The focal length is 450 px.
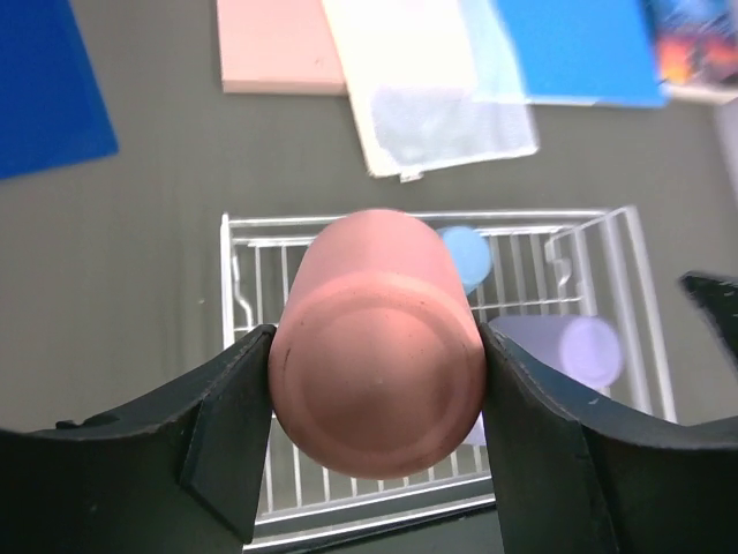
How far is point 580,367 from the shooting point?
1.195 ft

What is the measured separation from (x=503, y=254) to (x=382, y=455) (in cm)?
47.5

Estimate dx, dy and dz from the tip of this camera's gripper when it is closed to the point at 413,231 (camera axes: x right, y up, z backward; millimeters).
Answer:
(12, 35, -7)

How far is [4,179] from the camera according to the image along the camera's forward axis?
44.5 cm

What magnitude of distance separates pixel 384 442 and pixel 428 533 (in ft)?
1.396

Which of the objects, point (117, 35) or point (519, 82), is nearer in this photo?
point (117, 35)

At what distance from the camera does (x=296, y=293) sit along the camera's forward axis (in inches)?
5.04

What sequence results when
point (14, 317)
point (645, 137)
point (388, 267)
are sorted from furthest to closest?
point (645, 137)
point (14, 317)
point (388, 267)

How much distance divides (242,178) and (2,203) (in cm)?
23.2

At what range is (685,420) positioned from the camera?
0.585 m

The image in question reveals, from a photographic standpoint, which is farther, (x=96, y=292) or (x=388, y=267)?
(x=96, y=292)

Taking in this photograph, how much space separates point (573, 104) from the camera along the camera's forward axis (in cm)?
63.6

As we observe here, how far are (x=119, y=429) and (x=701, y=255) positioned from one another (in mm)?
774

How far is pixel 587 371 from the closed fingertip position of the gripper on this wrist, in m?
0.283

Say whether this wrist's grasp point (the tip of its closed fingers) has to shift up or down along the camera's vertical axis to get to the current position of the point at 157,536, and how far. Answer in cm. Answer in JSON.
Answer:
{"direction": "down", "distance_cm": 2.2}

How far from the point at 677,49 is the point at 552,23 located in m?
0.208

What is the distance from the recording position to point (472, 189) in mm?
572

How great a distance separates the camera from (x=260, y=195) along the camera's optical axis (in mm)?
505

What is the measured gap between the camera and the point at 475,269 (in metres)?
0.386

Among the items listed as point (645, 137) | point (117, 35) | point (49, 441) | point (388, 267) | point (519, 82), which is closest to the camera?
point (49, 441)

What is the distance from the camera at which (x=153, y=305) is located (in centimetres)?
45.7

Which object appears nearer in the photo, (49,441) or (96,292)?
(49,441)

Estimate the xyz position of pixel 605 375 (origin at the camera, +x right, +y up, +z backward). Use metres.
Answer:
(0.191, -0.081, -0.369)

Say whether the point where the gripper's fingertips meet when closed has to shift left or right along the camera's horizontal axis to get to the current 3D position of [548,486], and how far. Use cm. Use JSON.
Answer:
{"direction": "right", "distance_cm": 3.0}

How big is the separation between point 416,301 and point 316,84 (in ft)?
1.565

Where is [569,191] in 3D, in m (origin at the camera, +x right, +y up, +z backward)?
(0.263, 0.118, -0.608)

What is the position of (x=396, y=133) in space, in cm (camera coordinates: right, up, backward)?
(2.5, 17.3, -54.1)
